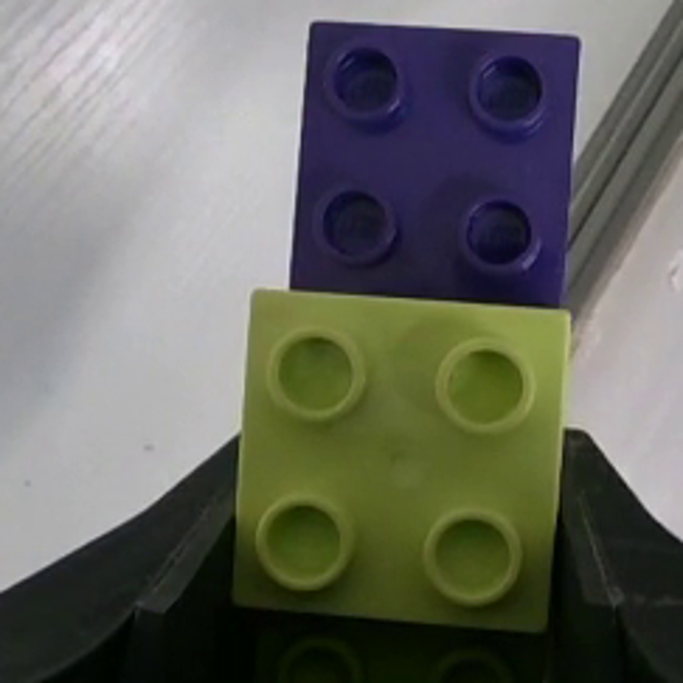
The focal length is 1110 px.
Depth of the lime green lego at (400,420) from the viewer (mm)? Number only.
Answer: 107
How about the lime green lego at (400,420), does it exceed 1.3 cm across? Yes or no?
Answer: yes
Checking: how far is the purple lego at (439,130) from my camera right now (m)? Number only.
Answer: 0.126
